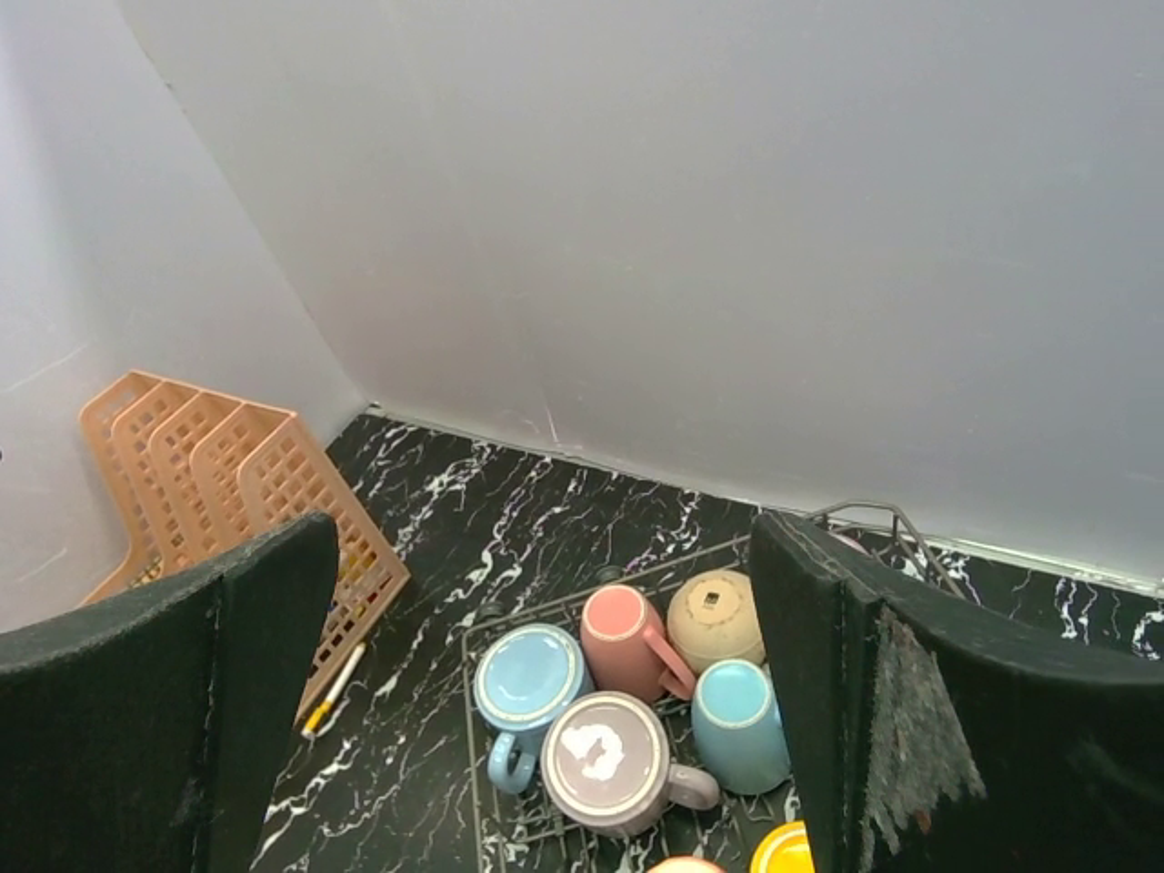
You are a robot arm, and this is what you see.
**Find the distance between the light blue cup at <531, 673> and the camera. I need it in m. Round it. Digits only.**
0.63

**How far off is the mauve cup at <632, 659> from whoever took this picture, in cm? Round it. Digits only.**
62

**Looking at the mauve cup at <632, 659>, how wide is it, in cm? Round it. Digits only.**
8

